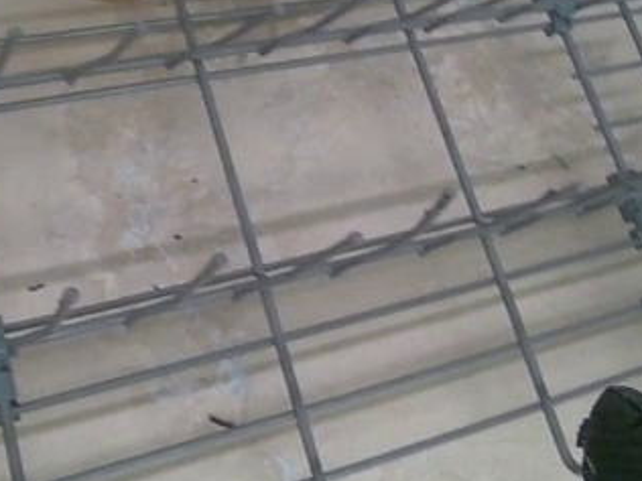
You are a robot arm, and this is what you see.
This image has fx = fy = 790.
Which lies at a shorter distance from the camera: the surface at (409,96) or the surface at (250,394)?
That would be the surface at (250,394).
Estimate the depth separation of the surface at (547,139) relative to the surface at (311,175). Round it.
0.06m more distance.
Measure the straight-line distance from the surface at (181,449) to the surface at (547,139). Round it.
I'd say 0.25m.
Which one's nearer, the surface at (429,445) or the surface at (638,431)?
The surface at (638,431) is closer to the camera.
distance camera the surface at (181,449)
Round it.
0.32m from the camera.
